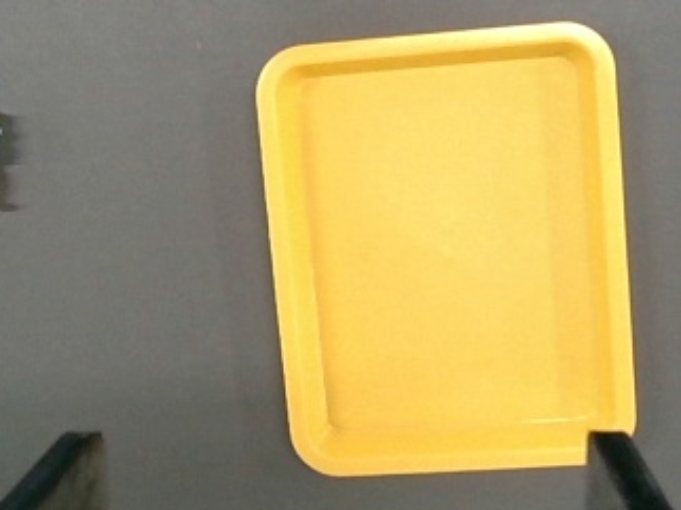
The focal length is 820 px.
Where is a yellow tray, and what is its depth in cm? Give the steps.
Position in the image: (447, 168)
Edge pixels: (432, 35), (464, 467)
Span in pixels = √((464 - 432)² + (467 - 35)²) = 433 px
Actual span ≈ 33.1 cm
Depth = focal length × actual span / span in pixels = 820 × 33.1 / 433 = 62.7 cm
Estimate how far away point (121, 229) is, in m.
0.669
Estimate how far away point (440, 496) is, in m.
0.664
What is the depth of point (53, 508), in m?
0.128
